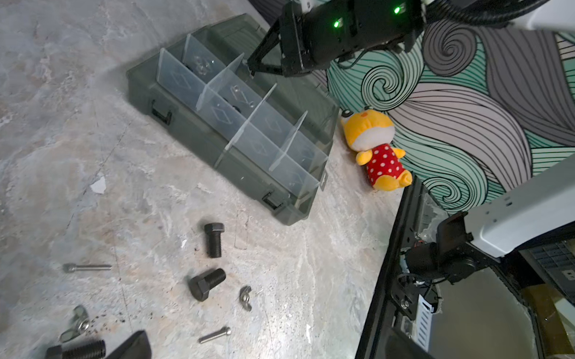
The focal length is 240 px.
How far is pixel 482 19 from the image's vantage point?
23.1cm

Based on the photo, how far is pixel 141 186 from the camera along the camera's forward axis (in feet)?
0.95

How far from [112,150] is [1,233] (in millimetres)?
127

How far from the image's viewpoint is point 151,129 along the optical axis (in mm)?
334

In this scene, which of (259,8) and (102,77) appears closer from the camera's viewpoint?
(102,77)

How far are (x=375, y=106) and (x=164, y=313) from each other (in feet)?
2.20

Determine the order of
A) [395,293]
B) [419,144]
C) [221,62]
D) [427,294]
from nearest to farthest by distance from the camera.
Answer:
[221,62] → [395,293] → [427,294] → [419,144]

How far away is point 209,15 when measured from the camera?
535 millimetres

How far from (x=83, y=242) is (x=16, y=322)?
75 mm

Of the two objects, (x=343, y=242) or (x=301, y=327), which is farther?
(x=343, y=242)

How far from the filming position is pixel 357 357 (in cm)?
36.1

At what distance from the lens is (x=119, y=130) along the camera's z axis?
0.31m

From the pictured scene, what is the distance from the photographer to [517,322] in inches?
26.99

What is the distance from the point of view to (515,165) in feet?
2.08

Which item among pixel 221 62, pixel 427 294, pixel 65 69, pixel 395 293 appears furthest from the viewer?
pixel 427 294

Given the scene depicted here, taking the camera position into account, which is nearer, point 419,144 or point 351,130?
point 351,130

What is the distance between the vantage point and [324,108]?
1.848 ft

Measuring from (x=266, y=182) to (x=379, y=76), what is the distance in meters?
0.48

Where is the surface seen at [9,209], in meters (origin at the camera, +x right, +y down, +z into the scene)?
(-0.264, 0.026, 0.211)

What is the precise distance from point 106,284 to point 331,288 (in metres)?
0.30

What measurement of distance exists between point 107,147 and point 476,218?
537 millimetres

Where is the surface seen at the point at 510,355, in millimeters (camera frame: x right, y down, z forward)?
(520, 388, 589)

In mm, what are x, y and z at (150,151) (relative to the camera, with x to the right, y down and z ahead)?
(-185, -34, 319)
